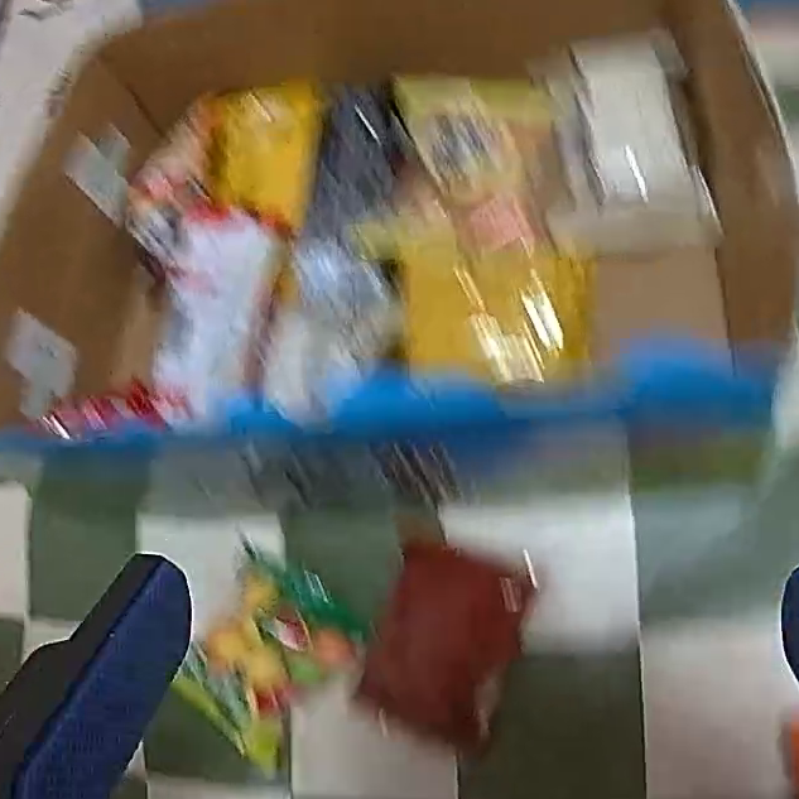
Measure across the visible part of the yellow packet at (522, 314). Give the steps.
Physical size ≈ 7.8 cm
Opposite edges: (404, 309), (589, 318)
Apparent size = √((589 − 404)² + (318 − 309)²) = 185 px
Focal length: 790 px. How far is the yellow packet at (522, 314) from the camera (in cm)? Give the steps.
Distance from the camera = focal length × physical size / apparent size = 790 × 7.8 / 185 = 33.3 cm
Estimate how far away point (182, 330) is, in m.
0.350
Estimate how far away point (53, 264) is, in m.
0.353
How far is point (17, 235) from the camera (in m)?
0.331
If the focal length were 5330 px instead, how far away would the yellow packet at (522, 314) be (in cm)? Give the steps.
Distance from the camera = focal length × physical size / apparent size = 5330 × 7.8 / 185 = 224.7 cm
